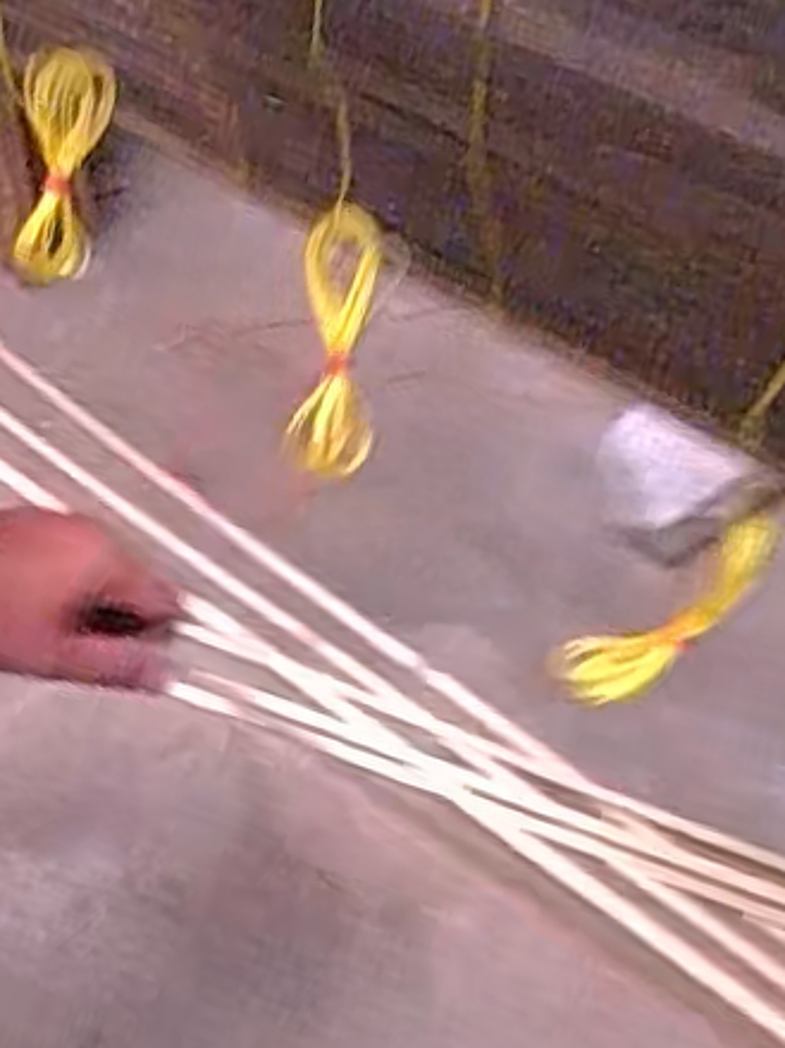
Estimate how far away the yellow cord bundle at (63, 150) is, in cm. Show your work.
Opposite edges: (68, 46), (55, 283)
Real span ≈ 9.7 cm
Span in pixels = √((68 - 55)² + (283 - 46)²) = 237 px
Focal length ≈ 1330 px
Distance = focal length · real span / span in pixels = 1330 · 9.7 / 237 = 54.4 cm
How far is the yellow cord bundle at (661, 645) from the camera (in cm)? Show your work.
Opposite edges: (559, 683), (778, 525)
Real span ≈ 9.4 cm
Span in pixels = √((778 - 559)² + (683 - 525)²) = 270 px
Distance = focal length · real span / span in pixels = 1330 · 9.4 / 270 = 46.3 cm
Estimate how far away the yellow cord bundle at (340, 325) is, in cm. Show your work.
Opposite edges: (345, 200), (326, 476)
Real span ≈ 9.7 cm
Span in pixels = √((345 - 326)² + (476 - 200)²) = 277 px
Distance = focal length · real span / span in pixels = 1330 · 9.7 / 277 = 46.6 cm
